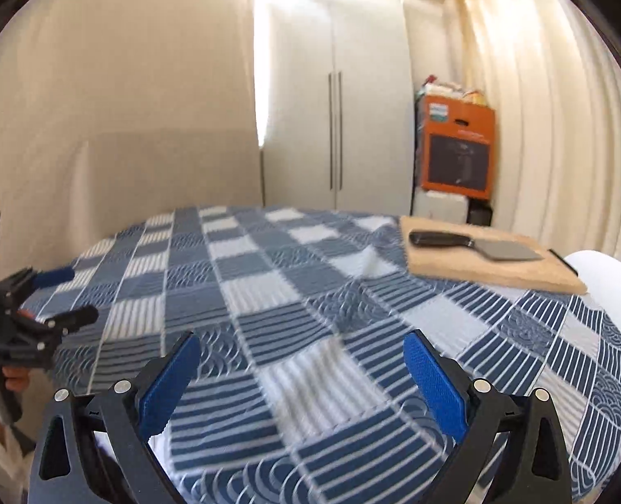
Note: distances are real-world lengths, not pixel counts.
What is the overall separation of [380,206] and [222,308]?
58.16 inches

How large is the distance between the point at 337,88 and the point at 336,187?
25.83 inches

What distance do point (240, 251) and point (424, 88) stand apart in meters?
1.458

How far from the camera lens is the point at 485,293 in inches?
10.19

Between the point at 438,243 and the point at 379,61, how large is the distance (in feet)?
4.877

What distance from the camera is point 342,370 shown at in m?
0.172

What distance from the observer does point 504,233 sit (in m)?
0.444

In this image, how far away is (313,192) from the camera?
163.4cm

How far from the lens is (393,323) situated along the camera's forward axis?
0.224 meters

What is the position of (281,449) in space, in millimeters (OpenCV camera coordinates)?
(-15, 114, 112)

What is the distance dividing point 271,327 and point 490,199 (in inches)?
58.35

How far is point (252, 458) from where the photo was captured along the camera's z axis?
0.104 m

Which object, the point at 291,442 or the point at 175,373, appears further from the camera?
the point at 291,442

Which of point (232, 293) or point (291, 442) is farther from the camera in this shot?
point (232, 293)

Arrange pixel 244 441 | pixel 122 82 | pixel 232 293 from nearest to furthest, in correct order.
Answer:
pixel 244 441, pixel 232 293, pixel 122 82

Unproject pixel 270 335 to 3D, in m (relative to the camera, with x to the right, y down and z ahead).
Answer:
(-0.035, 0.072, 0.209)

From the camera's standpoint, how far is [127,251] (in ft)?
1.295

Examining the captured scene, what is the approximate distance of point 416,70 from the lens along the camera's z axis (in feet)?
4.018

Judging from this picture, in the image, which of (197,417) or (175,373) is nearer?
(175,373)

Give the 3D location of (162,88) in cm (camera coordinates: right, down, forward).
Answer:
(-43.1, -49.8, 53.8)

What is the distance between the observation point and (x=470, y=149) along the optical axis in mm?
1067

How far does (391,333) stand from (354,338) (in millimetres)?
35

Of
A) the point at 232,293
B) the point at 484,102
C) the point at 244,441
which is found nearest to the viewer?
the point at 244,441
